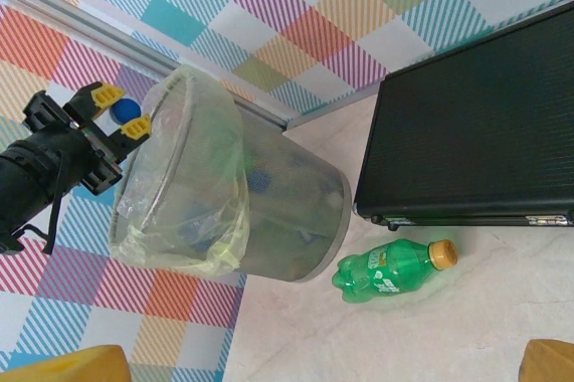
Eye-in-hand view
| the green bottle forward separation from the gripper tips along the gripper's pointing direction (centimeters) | 30 |
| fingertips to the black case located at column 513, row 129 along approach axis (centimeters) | 30 |
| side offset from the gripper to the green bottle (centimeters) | right by 9 |
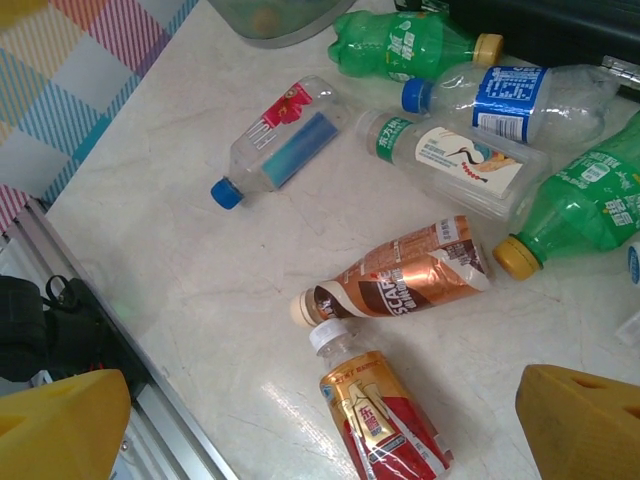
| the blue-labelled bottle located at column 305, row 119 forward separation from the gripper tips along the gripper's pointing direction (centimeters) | 32 |
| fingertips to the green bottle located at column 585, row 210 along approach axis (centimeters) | 16 |
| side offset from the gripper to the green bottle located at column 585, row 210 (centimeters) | right by 17 |
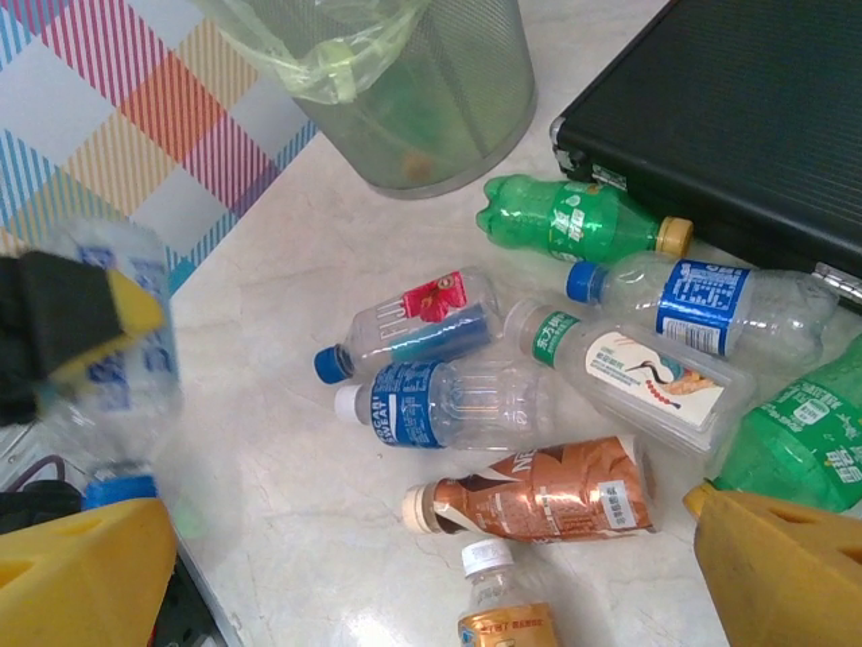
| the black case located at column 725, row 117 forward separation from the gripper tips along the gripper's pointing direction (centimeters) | 32 |
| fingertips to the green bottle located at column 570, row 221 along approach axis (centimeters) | 31 |
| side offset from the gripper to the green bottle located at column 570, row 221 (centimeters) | right by 10 |
